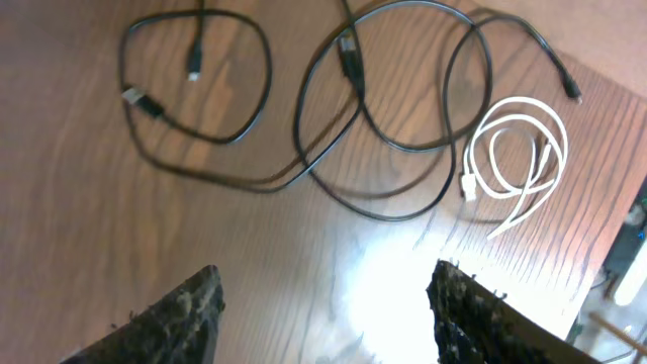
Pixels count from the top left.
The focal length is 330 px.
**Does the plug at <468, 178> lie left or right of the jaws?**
right

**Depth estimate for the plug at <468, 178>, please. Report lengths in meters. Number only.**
0.337

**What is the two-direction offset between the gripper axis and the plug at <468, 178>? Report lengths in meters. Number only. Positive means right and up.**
[0.151, -0.067]

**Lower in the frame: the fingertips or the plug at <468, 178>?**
the fingertips

